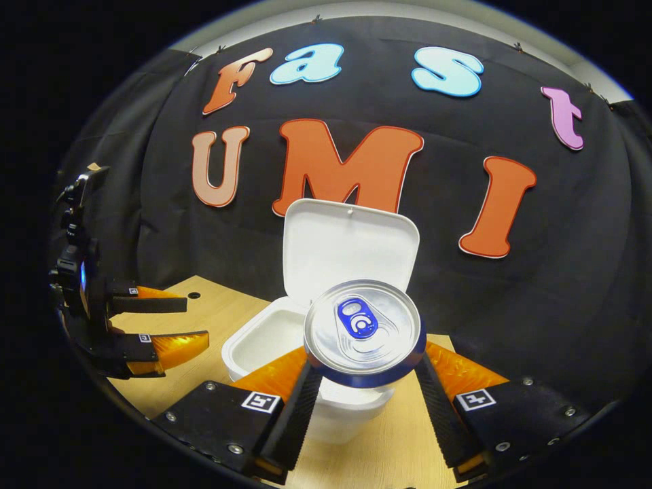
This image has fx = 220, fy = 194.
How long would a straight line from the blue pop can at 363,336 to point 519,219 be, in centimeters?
55.1 cm.

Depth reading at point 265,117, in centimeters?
49.0 cm.

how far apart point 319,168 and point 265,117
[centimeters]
25.3 cm.

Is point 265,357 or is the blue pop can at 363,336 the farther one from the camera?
Point 265,357.

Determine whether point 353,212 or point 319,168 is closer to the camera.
Point 353,212.

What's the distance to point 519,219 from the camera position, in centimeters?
37.7 cm.

